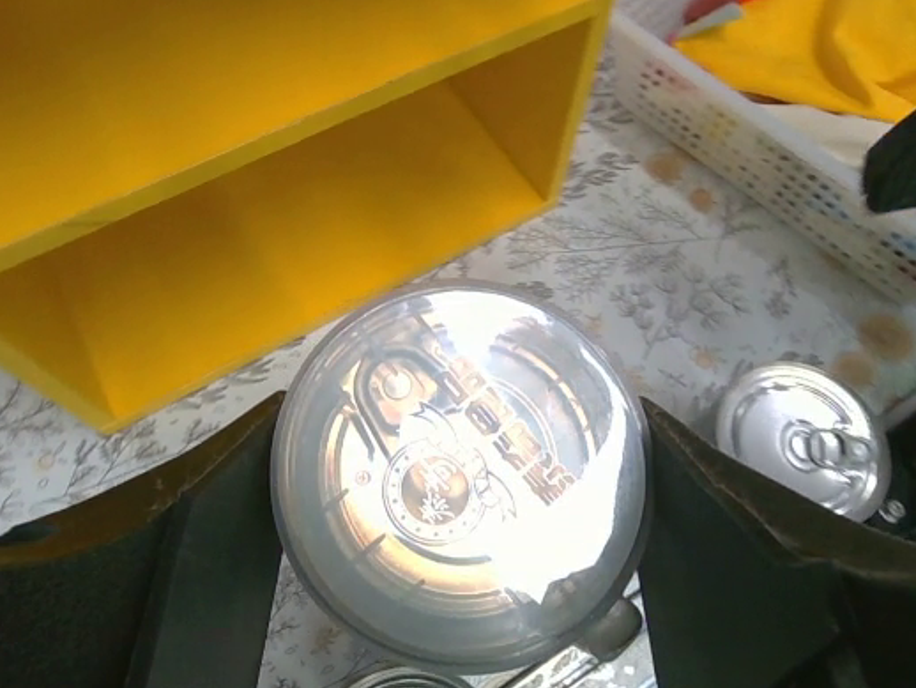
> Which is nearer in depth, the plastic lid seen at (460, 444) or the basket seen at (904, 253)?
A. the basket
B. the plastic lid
B
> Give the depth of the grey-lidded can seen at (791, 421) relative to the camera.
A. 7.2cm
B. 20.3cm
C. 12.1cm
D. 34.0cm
D
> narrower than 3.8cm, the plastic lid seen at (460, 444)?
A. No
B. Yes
A
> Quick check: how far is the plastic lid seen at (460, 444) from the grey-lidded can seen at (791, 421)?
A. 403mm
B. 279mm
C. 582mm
B
